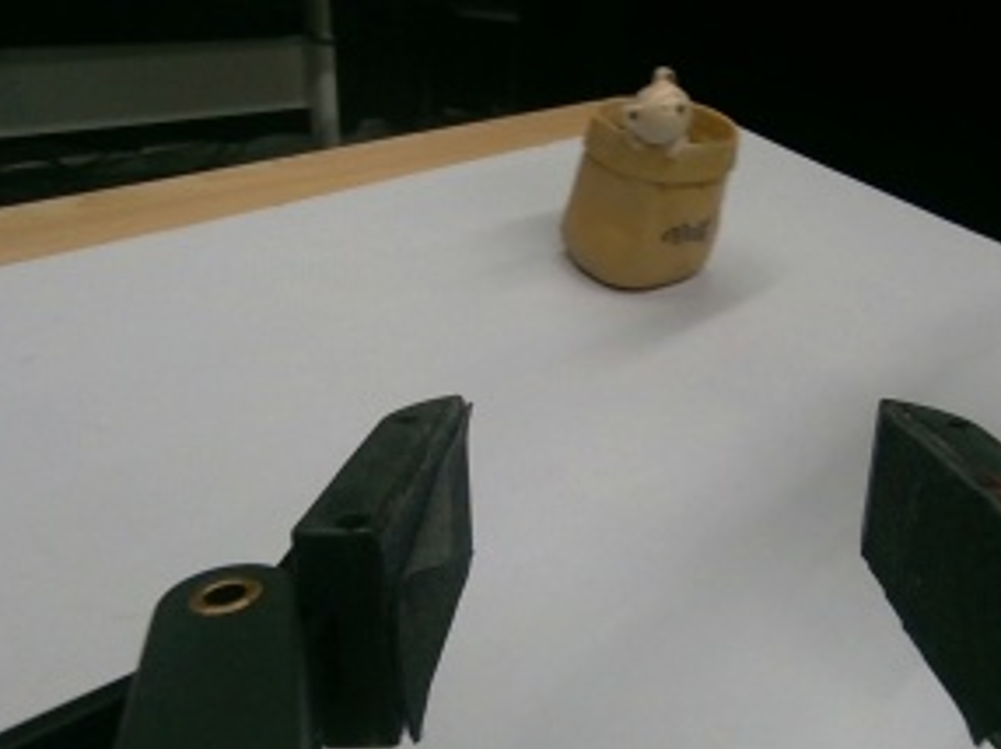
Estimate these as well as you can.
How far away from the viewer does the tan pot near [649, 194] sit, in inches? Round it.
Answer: 14 in
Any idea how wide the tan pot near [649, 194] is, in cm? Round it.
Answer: 8 cm
